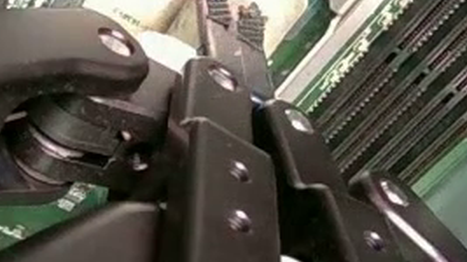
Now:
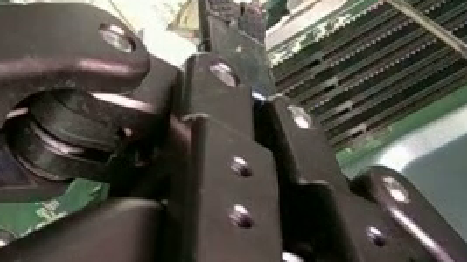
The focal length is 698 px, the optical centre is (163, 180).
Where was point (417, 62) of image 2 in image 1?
out of view
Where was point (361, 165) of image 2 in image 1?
out of view
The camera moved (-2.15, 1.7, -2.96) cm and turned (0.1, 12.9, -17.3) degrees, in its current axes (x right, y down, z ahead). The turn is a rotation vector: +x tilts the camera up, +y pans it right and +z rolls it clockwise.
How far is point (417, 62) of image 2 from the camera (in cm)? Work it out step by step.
Same point in image 1: out of view, so can't triangulate
Depth by eye ≈ 20.7 cm
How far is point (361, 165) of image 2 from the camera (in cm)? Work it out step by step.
Same point in image 1: out of view, so can't triangulate
Depth by eye ≈ 23.0 cm
